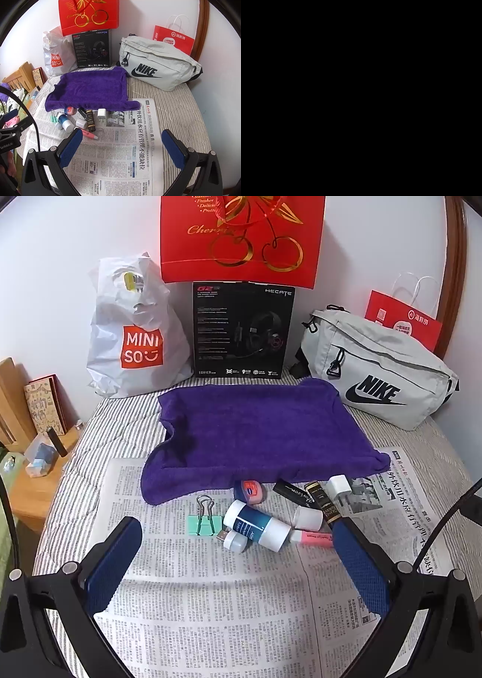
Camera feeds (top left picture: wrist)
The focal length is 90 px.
> i need the depth for point (158,58)
a: 0.343 metres
b: 0.582 metres
a
> Kindly provide the distance between the newspaper seen at (120,158) and the grey Nike pouch seen at (158,63).
a: 0.381 metres
b: 1.682 metres
c: 0.625 metres
d: 1.025 metres
a
> camera to point (73,77) distance pls
a: 0.699 metres
b: 0.275 metres
c: 0.438 metres
c
